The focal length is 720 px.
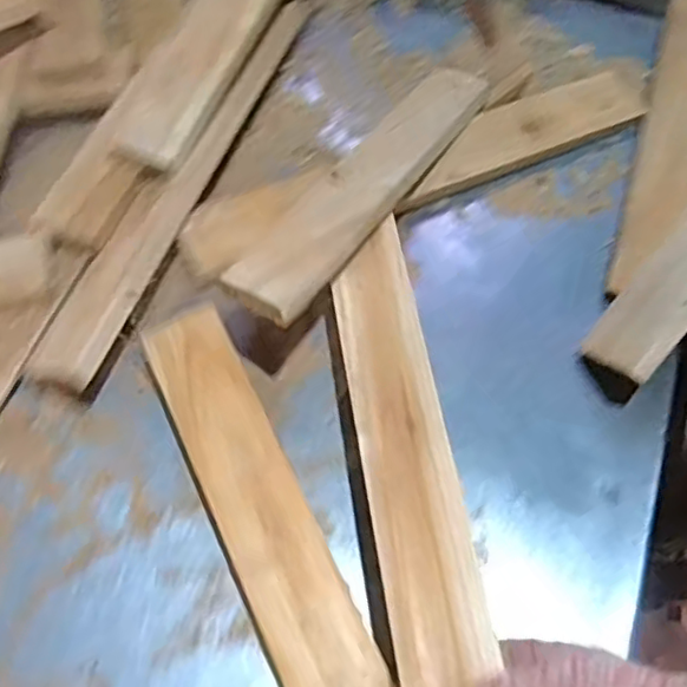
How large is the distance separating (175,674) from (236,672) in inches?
1.72

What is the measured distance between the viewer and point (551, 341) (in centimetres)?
65.6

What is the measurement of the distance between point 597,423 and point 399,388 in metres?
0.184

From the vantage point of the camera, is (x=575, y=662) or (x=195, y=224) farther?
(x=195, y=224)

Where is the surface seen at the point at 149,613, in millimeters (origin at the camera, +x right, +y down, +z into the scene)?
(-145, 201, 536)

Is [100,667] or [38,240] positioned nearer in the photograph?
[100,667]

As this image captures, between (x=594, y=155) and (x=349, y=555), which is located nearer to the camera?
(x=349, y=555)

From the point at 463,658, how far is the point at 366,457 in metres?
0.153

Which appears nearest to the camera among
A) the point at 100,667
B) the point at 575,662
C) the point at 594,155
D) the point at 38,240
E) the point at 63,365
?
the point at 575,662

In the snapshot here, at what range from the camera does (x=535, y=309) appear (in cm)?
66.9

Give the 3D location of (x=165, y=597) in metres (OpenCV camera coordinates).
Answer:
(-0.134, 0.192, 0.542)

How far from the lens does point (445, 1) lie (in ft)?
2.954

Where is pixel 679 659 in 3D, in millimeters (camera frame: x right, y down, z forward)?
(558, 525, 1197)

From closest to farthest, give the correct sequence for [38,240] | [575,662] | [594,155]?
[575,662] < [38,240] < [594,155]

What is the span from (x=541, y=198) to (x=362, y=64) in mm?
277

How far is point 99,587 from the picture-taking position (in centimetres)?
54.5

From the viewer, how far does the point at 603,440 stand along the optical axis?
60.9cm

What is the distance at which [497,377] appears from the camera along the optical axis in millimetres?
640

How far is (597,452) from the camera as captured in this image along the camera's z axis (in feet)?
1.984

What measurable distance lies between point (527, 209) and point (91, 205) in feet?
1.425

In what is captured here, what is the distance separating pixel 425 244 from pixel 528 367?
0.156 meters

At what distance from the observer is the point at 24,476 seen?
0.583 m

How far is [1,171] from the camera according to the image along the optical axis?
27.55 inches
